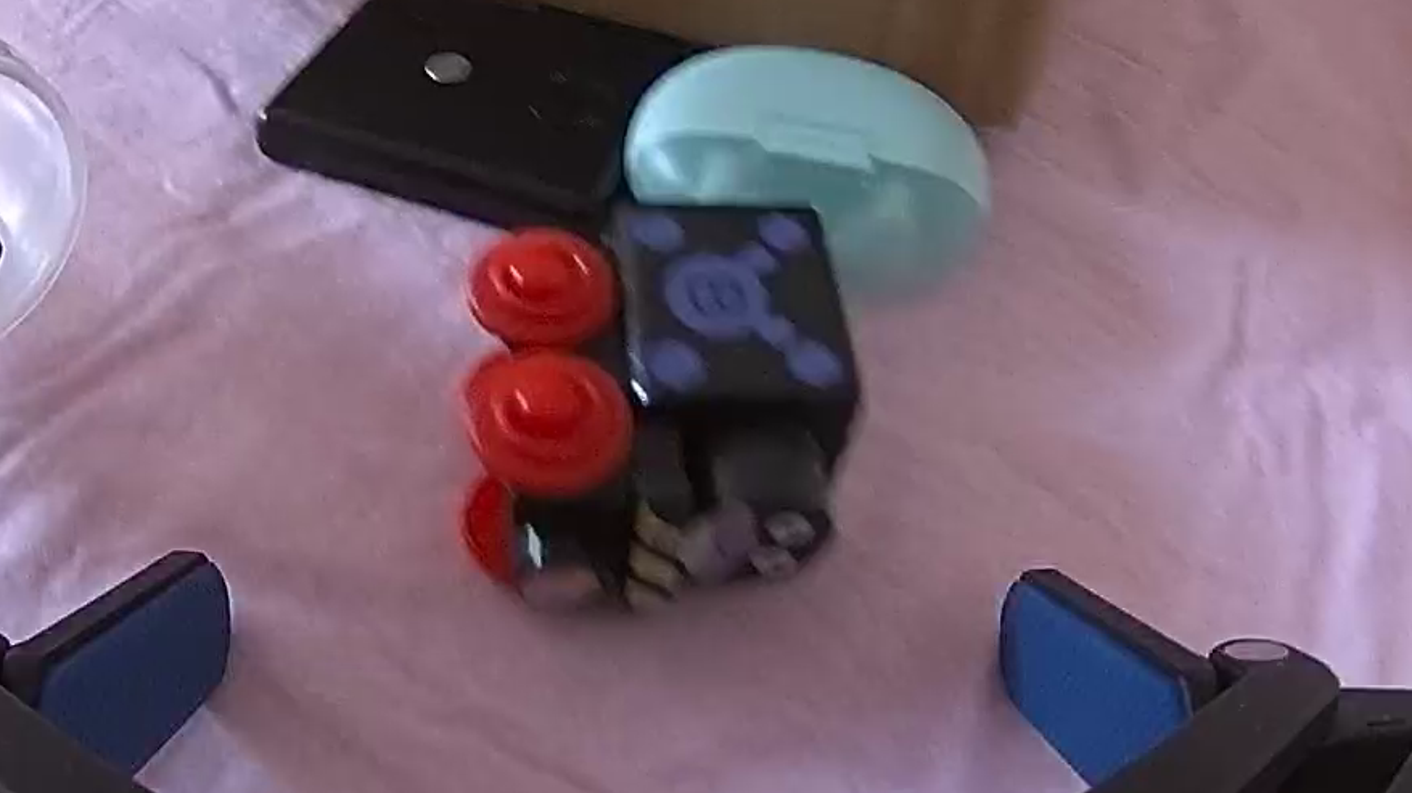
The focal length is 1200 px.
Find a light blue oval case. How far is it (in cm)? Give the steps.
Location: (851, 140)
Opposite edges: (655, 84), (978, 234)
Apparent span = √((978 - 655)² + (234 - 84)²) = 356 px
Real span ≈ 5.9 cm
Distance = focal length × real span / apparent span = 1200 × 5.9 / 356 = 19.9 cm
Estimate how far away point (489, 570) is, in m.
0.15
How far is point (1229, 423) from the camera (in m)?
0.17
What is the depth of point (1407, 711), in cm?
7.6
